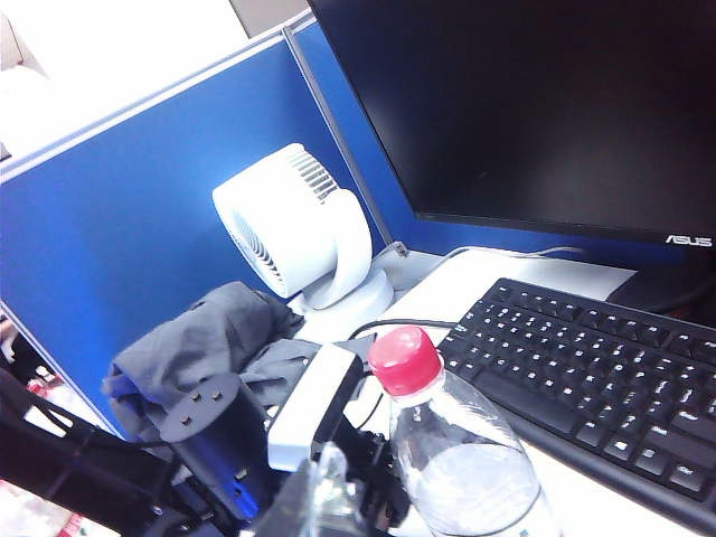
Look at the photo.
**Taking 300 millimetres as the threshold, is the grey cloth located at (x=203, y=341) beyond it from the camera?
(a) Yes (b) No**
(a)

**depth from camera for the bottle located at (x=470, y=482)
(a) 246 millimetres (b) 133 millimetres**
(a)

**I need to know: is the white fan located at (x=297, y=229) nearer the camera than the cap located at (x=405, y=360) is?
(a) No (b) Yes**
(a)

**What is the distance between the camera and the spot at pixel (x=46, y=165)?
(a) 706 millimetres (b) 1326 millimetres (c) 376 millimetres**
(a)

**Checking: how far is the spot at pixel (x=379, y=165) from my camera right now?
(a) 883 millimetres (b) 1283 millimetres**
(a)

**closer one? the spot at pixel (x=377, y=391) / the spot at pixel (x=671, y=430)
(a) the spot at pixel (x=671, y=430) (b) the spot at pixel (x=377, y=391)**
(a)

